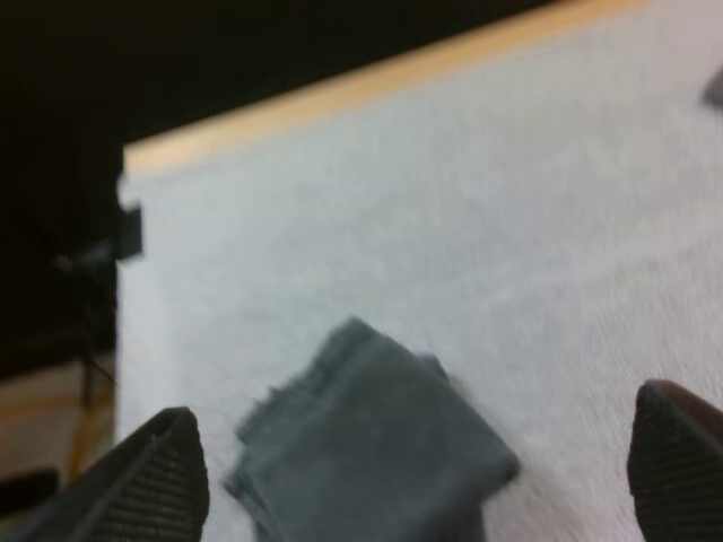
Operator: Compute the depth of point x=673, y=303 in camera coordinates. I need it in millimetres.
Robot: Somewhere near 492 mm.
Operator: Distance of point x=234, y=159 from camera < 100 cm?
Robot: Yes.
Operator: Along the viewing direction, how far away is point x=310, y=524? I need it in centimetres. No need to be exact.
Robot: I'd estimate 43 cm.
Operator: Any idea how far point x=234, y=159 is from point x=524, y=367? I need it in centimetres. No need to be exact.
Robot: Straight line: 37 cm.
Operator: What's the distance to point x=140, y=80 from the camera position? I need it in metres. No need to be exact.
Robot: I'd estimate 0.95 m.
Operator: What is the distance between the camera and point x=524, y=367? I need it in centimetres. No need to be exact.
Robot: Around 49 cm.
